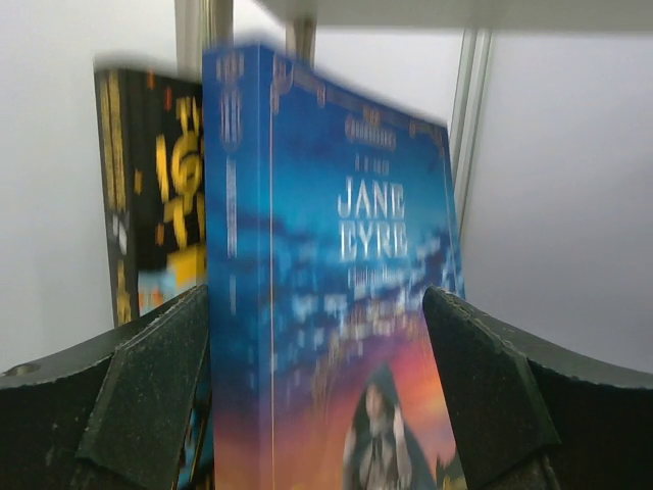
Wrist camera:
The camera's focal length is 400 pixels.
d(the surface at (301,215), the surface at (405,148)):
8.3 centimeters
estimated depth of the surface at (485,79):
52.4 centimeters
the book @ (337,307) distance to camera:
16.4 centimeters
